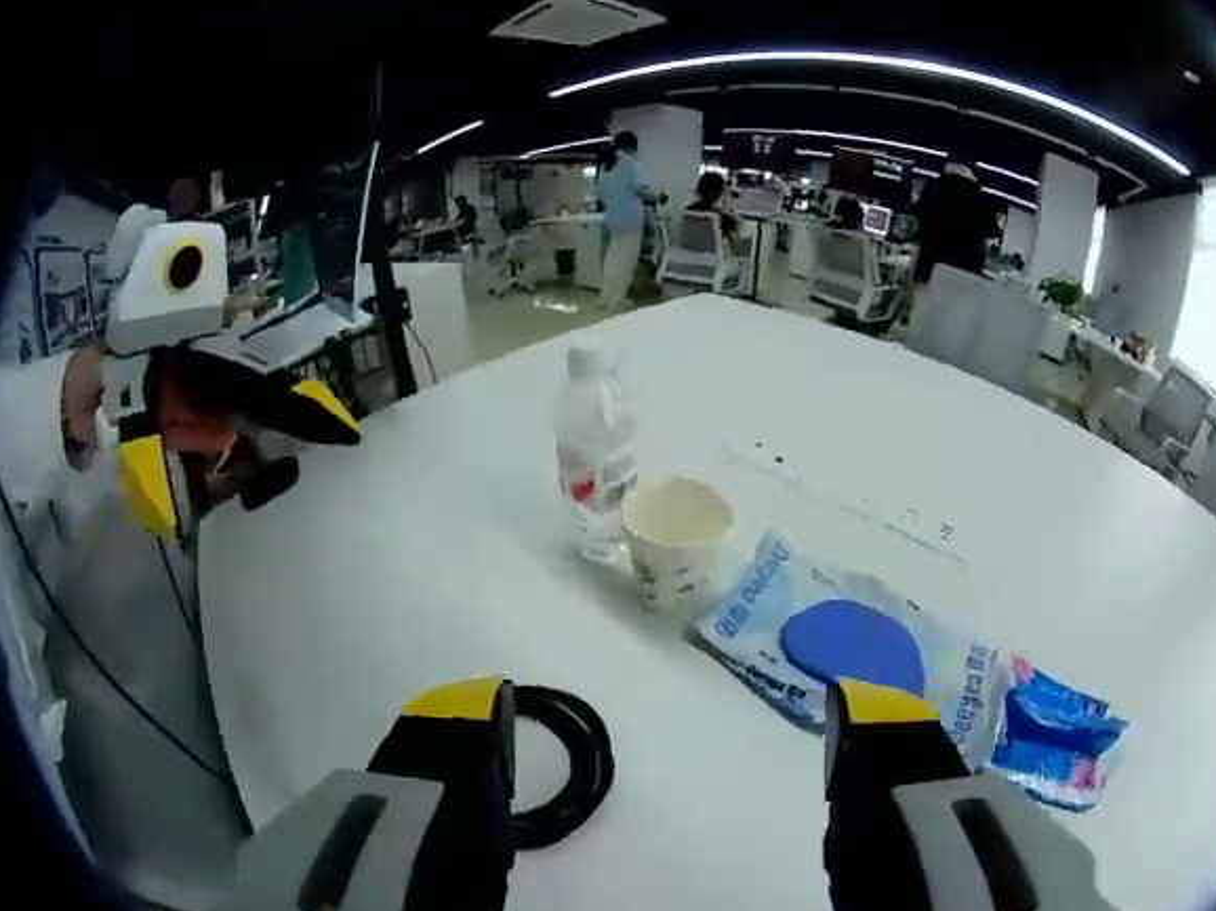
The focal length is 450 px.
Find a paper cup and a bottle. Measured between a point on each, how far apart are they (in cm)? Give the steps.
Paper cup: pixel (676, 520), depth ≈ 29.4 cm
Bottle: pixel (592, 415), depth ≈ 27.5 cm
Gap across the image ≈ 8.6 cm
Depth gap = 29.4 - 27.5 = 1.9 cm
Total distance = √(gap across the image² + depth gap²) = √(8.6² + 1.9²) = 8.8 cm
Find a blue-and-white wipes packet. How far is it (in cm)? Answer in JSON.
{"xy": [966, 676], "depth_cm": 23.3}
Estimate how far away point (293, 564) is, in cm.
32.3
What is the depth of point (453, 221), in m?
4.190
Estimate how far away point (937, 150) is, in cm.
302.0
